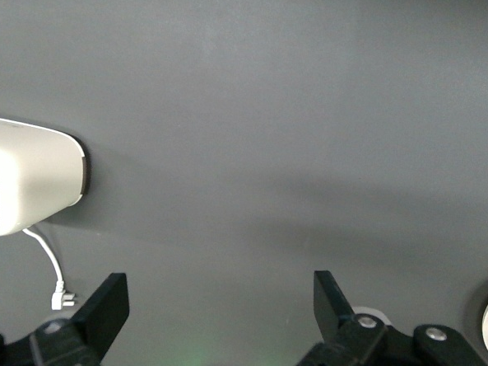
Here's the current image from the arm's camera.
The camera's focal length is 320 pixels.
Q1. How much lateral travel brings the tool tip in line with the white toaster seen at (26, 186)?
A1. left: 283 millimeters

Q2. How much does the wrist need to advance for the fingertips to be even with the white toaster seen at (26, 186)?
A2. 268 millimeters

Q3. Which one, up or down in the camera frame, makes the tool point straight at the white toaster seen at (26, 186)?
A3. up

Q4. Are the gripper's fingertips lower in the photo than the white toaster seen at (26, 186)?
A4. yes

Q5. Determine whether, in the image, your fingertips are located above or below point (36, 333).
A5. above

